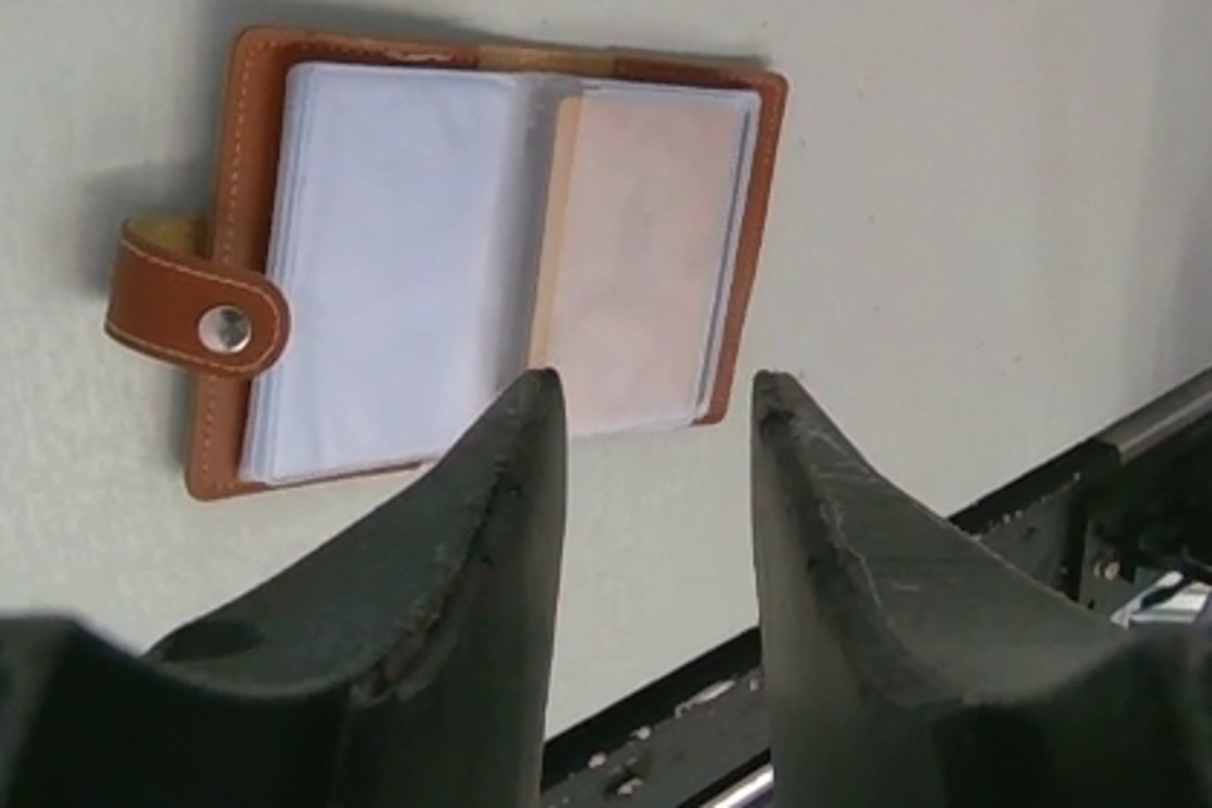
Give the pixel coordinates of the card holder. (492,258)
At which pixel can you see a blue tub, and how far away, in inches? I can't tell, because I don't see any blue tub.
